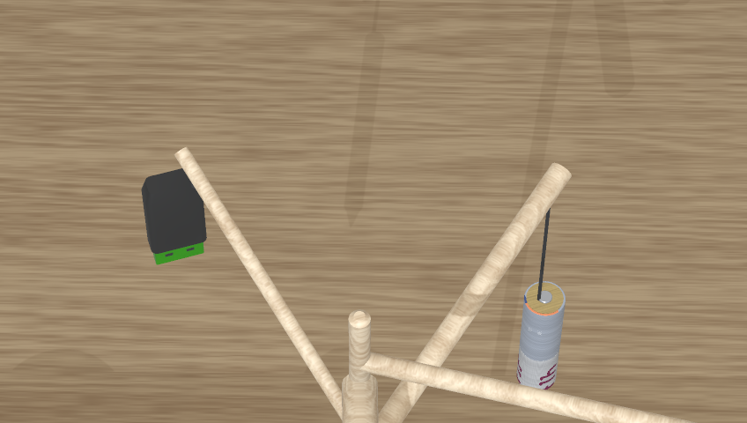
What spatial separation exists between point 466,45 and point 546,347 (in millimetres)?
1300

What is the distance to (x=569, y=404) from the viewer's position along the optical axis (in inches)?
34.85

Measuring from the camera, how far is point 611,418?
2.892ft

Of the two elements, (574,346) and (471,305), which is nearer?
(471,305)

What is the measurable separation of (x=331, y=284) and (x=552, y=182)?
121.8 centimetres

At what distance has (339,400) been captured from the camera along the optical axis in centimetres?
95.0

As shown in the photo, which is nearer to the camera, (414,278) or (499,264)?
(499,264)

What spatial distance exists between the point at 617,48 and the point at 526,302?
132.3 cm

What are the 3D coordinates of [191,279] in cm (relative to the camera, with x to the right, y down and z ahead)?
(-16.5, 6.2, 221.5)

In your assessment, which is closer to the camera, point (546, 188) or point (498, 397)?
point (498, 397)

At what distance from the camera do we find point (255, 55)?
2.367 meters

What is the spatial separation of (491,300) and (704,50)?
361 millimetres

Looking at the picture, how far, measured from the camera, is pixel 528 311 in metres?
1.077

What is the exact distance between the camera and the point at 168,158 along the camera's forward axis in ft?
7.528

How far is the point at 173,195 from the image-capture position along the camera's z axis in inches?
38.07

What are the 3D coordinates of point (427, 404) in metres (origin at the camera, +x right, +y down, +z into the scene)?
(0.047, 0.168, 2.141)

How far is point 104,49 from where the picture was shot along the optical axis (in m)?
2.370
